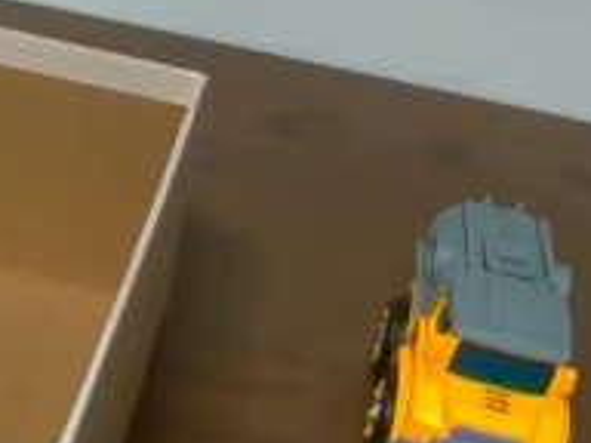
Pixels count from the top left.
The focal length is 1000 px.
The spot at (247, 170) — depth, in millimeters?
About 491 millimeters.
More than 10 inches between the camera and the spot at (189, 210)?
Yes
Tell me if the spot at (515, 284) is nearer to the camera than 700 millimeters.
Yes
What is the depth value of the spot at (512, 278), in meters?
0.337 meters from the camera.
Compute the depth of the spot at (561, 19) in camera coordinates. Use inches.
It's 22.4 inches away.
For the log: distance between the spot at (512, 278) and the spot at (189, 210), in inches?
Looks like 6.6 inches.
